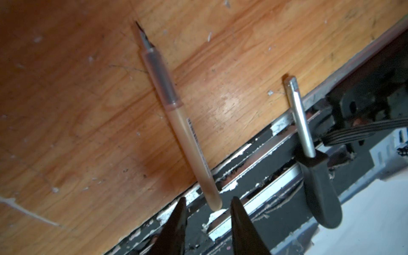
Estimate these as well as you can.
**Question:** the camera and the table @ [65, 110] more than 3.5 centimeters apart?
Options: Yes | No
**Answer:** Yes

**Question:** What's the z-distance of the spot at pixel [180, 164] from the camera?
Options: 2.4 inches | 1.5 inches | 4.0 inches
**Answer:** 4.0 inches

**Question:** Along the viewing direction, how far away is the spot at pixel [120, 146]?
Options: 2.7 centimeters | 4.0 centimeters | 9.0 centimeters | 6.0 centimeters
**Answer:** 9.0 centimeters

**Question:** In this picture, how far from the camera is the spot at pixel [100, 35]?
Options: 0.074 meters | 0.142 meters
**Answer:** 0.074 meters

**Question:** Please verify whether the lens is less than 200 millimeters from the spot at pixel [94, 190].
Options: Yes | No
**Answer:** Yes

